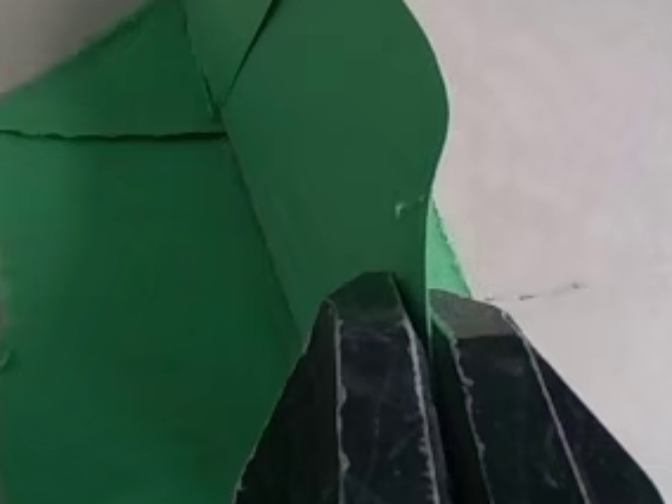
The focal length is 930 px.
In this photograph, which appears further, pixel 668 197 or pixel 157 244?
pixel 668 197

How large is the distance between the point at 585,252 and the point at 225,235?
0.220ft

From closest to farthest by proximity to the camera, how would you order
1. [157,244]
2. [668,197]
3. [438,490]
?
[438,490] < [157,244] < [668,197]

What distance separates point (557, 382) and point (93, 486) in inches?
2.39

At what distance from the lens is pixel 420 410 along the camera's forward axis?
7.0cm

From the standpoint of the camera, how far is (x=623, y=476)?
6.7 centimetres

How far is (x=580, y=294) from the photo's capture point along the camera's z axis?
0.513ft

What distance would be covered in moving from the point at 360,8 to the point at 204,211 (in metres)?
0.037

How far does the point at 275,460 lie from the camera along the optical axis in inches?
2.72

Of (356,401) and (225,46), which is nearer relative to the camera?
(356,401)

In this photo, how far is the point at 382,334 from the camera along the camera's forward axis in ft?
0.258

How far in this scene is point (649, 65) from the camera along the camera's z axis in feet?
0.674

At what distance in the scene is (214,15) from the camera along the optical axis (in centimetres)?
14.7

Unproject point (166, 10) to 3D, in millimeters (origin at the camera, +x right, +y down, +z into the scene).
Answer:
(-29, -41, 157)

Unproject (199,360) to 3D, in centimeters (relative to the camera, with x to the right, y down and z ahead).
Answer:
(-1.7, 1.4, 11.9)

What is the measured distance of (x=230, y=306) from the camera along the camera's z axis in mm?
125

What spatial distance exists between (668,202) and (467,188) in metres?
0.046

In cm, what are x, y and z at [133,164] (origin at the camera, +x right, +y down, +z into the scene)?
(-2.9, -1.3, 13.6)

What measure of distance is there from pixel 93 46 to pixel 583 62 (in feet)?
0.341

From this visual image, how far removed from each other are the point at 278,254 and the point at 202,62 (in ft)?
0.126

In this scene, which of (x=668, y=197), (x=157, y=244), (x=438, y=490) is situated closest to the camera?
(x=438, y=490)

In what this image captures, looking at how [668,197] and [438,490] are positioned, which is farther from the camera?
[668,197]

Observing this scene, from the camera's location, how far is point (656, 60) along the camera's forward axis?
207 mm
